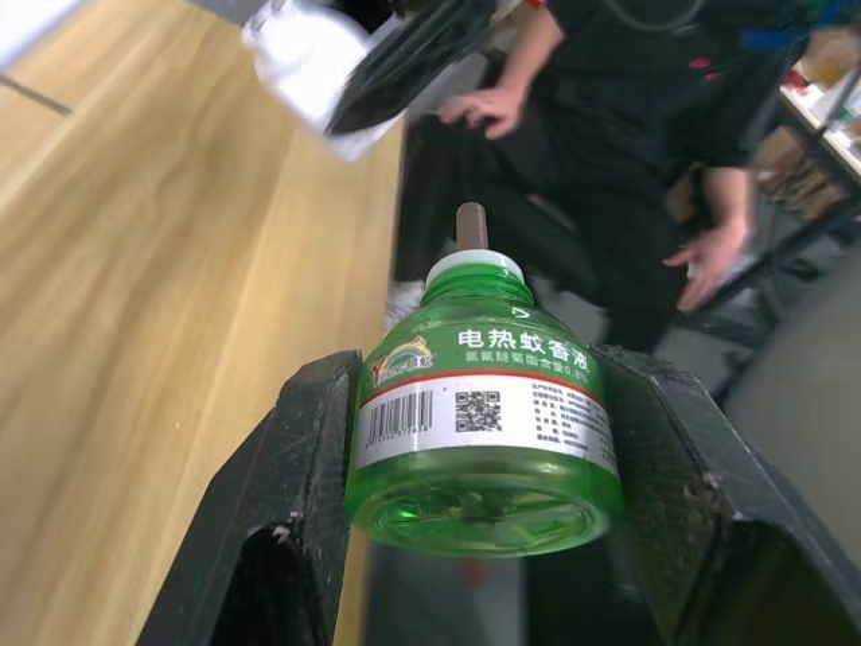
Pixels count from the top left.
If objects in the photo were listed from top to bottom, which of the white cap near [476, 256] or the green liquid bottle near [482, 456] would come earlier?

the white cap

If someone wrongly assumed the white cap near [476, 256] and the green liquid bottle near [482, 456] were equally far from the camera, would they underestimate or overestimate how big the white cap near [476, 256] is compared with the green liquid bottle near [482, 456]?

underestimate

If the camera fired its flash, would the green liquid bottle near [482, 456] catch more of that light than the white cap near [476, 256]?

yes

